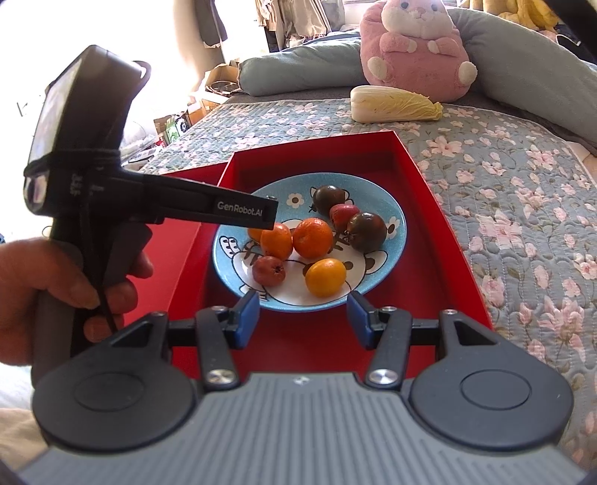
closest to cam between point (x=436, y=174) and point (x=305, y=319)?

Point (x=305, y=319)

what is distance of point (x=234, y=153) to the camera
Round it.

Roughly 15 inches

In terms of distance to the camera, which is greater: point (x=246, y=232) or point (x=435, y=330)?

Point (x=246, y=232)

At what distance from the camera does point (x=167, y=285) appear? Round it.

Roughly 11 inches

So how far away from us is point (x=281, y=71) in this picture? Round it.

Roughly 30 inches

